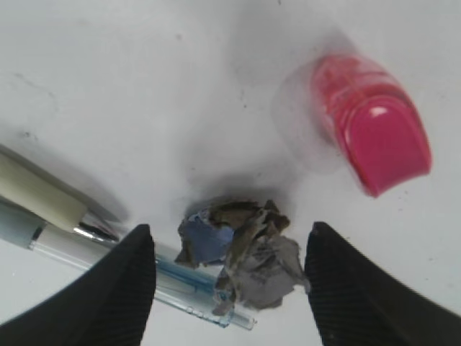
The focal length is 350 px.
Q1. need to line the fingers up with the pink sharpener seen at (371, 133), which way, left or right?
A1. My answer: right.

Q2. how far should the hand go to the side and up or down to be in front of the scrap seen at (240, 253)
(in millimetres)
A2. Roughly 4 mm to the right and 0 mm down.

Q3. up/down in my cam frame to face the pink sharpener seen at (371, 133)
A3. The answer is up.

